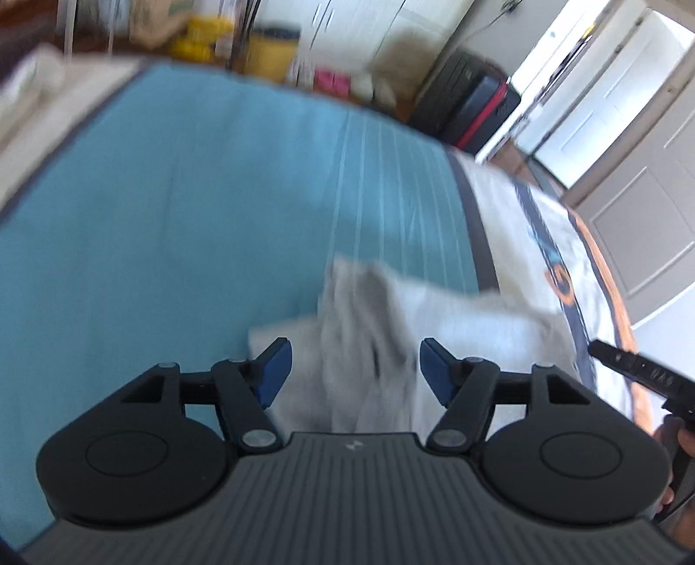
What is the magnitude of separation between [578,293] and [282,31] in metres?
1.370

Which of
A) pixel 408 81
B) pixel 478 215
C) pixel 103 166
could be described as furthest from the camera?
pixel 408 81

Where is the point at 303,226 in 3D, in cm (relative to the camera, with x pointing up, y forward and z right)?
(4.0, 26.9, -4.2)

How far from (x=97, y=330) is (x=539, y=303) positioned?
1.534 ft

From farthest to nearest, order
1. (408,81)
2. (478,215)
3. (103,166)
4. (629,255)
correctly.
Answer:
1. (408,81)
2. (629,255)
3. (478,215)
4. (103,166)

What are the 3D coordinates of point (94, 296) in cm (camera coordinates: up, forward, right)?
(-1.6, 17.1, -18.0)

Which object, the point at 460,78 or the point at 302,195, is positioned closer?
the point at 302,195

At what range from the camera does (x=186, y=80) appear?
0.319 meters

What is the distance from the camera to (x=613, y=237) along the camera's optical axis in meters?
1.310

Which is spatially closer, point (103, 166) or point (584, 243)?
point (103, 166)

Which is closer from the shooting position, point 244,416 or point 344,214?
point 244,416

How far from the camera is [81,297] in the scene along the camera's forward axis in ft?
0.545

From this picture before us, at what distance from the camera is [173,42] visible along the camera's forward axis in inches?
40.48

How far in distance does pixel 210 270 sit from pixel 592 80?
3077 millimetres

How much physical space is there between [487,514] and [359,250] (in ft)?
0.802

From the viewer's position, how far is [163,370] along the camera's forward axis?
3.26 inches

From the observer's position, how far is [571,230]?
0.570 meters

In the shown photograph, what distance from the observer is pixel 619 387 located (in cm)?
36.4

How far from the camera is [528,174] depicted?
190.4 centimetres

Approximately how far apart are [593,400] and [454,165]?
44.5 cm

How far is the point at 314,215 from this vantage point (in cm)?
28.0

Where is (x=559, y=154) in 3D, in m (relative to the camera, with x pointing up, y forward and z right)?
(1.059, 2.309, 1.840)

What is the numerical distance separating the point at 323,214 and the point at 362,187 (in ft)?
0.216
